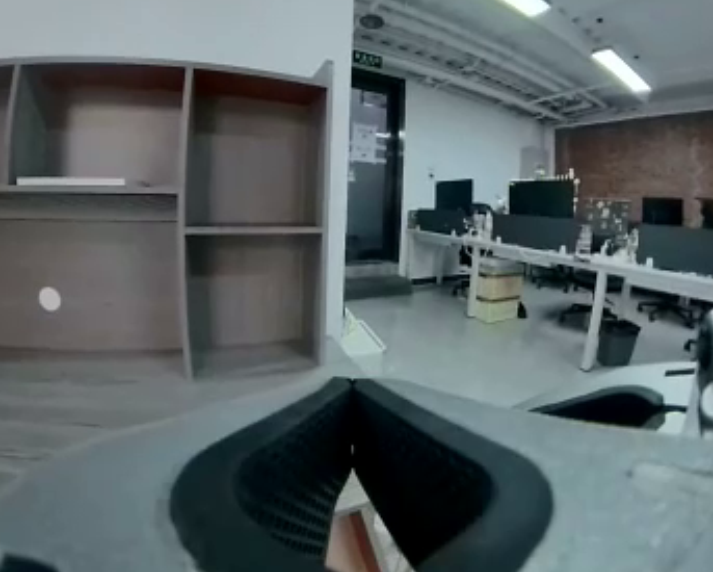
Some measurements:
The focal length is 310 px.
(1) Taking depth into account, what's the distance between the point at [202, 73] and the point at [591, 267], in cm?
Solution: Somewhere around 234.9 cm.
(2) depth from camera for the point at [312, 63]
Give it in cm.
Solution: Around 59.5 cm.
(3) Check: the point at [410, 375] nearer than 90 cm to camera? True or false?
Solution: false
